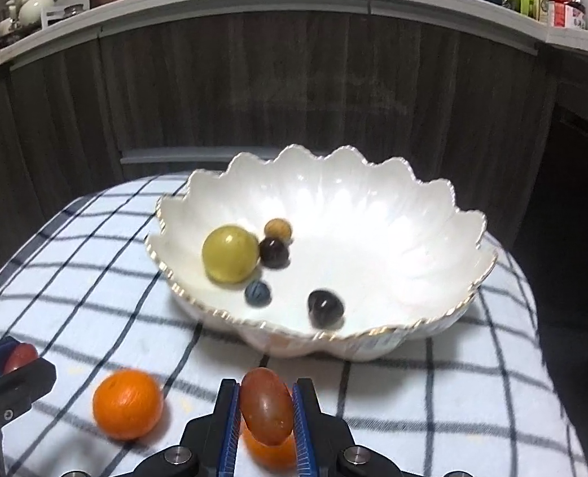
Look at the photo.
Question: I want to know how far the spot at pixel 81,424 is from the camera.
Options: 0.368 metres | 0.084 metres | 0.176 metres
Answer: 0.176 metres

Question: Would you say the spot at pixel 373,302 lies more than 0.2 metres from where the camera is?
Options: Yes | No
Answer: Yes

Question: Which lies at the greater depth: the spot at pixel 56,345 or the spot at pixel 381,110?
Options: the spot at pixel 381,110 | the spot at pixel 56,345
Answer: the spot at pixel 381,110

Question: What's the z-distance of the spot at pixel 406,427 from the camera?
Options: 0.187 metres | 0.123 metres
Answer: 0.187 metres

